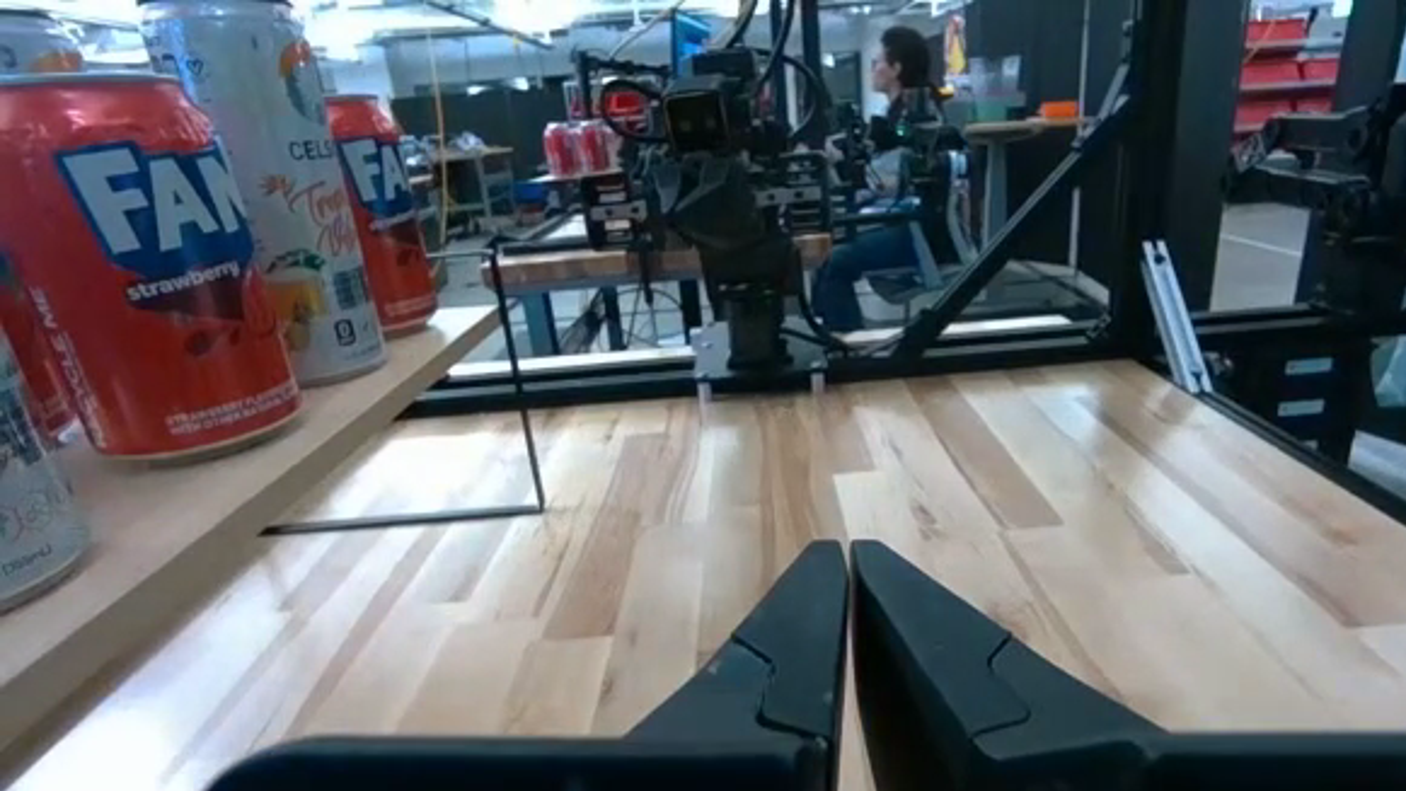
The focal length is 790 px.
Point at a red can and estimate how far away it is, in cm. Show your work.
Pixel: (122, 204)
Edges: (79, 73), (190, 453)
Apparent size = √((190 − 79)² + (453 − 73)²) = 396 px
True size ≈ 11.8 cm
Depth = focal length × true size ÷ apparent size = 790 × 11.8 ÷ 396 = 23.5 cm
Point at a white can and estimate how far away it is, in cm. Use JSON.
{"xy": [228, 44], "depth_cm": 29.5}
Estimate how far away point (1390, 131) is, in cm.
69.6
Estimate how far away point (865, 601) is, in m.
0.088
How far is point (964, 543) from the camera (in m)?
0.469
